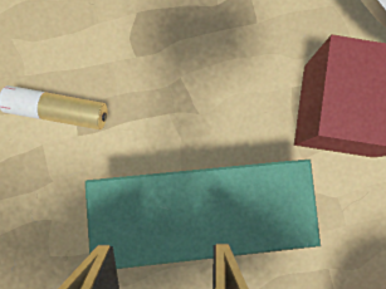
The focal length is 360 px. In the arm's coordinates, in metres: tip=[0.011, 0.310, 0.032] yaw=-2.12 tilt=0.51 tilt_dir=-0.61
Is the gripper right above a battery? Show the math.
Battery: at (53, 107)
Where the gripper would land: (177, 242)
Gap right in the image ≈ -0.064 m
Gap up in the image ≈ 0.063 m
Image right, in the arm's axes = (cos(yaw), sin(yaw)) = (cos(-2.12), sin(-2.12)) = (-0.522, -0.853)
Image up, in the arm's axes = (-sin(yaw), cos(yaw)) = (0.853, -0.522)
Move = gap right · image right + gap up · image up = -0.064 · (-0.522, -0.853) + 0.063 · (0.853, -0.522) = (0.087, 0.022) m
Goal = tip + move = (0.011, 0.310) + (0.087, 0.022) = (0.098, 0.332) m
Distance to move = √(0.087² + 0.022²) = 0.090 m
Lined up (within 0.02 m)? 0.090 ≥ 0.02, so no
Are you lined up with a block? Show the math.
Block: at (204, 212)
Where the gripper would land: (177, 242)
Gap right in the image ≈ 0.011 m
Gap up in the image ≈ 0.013 m
Image right, in the arm's axes = (cos(yaw), sin(yaw)) = (cos(-2.12), sin(-2.12)) = (-0.522, -0.853)
Image up, in the arm's axes = (-sin(yaw), cos(yaw)) = (0.853, -0.522)
Move = gap right · image right + gap up · image up = 0.011 · (-0.522, -0.853) + 0.013 · (0.853, -0.522) = (0.005, -0.016) m
Goal = tip + move = (0.011, 0.310) + (0.005, -0.016) = (0.016, 0.294) m
Distance to move = √(0.005² + (-0.016)²) = 0.017 m
Lined up (within 0.02 m)? 0.017 < 0.02, so yes
